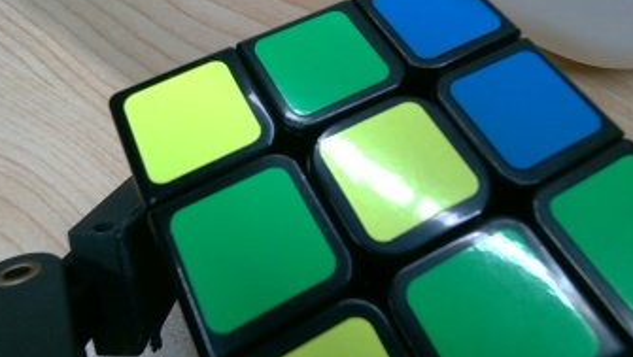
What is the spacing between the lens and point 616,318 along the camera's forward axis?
0.186 feet

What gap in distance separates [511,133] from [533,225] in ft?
0.052

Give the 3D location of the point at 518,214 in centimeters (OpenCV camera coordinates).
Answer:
(3.4, 0.6, 6.8)

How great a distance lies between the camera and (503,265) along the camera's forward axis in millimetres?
60

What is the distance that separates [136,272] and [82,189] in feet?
0.171

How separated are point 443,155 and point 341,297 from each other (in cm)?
2.8

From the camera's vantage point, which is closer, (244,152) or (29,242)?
(244,152)

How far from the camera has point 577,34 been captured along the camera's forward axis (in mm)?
103

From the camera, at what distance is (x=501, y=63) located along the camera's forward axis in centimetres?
7.5

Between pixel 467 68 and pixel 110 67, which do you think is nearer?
pixel 467 68

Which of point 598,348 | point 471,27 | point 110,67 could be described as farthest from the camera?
point 110,67

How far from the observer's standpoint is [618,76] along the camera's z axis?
0.395 ft

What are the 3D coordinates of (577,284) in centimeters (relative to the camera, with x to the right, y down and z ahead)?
(3.8, 1.5, 5.9)

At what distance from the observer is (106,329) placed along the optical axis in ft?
0.244

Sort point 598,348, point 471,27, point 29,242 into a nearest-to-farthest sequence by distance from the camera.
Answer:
point 598,348 < point 471,27 < point 29,242

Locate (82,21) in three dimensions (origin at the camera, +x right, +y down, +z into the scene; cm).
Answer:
(-8.0, -5.4, 13.9)

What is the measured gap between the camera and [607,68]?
0.399 feet

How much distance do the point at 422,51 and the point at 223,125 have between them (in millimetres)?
39

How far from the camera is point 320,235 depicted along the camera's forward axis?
0.064 metres

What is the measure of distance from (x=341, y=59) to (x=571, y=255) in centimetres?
5.0

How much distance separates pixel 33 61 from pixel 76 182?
51 mm

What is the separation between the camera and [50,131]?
12.1cm

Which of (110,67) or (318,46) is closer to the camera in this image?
(318,46)
